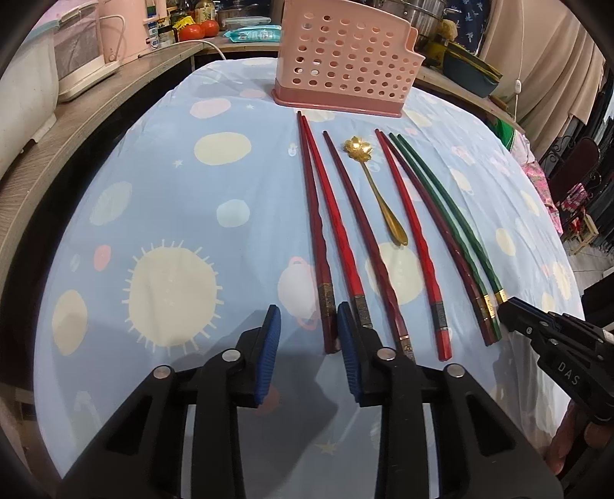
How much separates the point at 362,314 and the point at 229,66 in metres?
0.448

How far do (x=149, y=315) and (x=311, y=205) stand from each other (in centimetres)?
12.9

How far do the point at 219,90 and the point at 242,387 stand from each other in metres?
0.333

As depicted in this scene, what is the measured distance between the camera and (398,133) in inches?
9.75

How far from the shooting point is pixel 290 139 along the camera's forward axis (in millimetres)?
205

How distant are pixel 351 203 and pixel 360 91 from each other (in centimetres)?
17.5

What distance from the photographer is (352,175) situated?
19.1 centimetres

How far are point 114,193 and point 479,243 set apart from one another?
1.069 ft

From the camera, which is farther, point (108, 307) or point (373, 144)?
point (373, 144)

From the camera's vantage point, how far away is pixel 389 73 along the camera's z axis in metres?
0.220

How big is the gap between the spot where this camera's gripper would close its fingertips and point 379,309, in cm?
4.4

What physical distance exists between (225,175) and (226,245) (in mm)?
64

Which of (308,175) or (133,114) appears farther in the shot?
(133,114)

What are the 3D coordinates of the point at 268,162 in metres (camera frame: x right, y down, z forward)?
(-0.032, -0.071, 0.184)

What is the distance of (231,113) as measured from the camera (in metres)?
0.217

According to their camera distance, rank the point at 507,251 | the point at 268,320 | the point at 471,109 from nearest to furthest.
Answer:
the point at 268,320 < the point at 507,251 < the point at 471,109

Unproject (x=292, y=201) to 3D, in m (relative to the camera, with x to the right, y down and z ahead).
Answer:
(-0.011, -0.034, 0.166)

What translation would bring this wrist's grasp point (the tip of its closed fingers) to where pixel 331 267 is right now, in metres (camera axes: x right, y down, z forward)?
(0.015, -0.023, 0.013)

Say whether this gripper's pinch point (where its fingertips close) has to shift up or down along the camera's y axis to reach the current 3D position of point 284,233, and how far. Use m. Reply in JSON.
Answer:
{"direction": "up", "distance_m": 0.045}

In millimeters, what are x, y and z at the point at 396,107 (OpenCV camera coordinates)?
(124, -199, 271)

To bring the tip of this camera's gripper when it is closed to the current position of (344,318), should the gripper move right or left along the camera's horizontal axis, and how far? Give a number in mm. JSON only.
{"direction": "right", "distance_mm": 18}

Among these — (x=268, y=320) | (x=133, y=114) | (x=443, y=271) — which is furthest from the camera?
(x=133, y=114)

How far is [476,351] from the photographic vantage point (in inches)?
4.91

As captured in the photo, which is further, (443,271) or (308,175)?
(308,175)

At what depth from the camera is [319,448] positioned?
0.292 ft

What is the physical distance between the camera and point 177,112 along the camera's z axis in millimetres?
214

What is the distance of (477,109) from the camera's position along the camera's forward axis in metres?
0.574
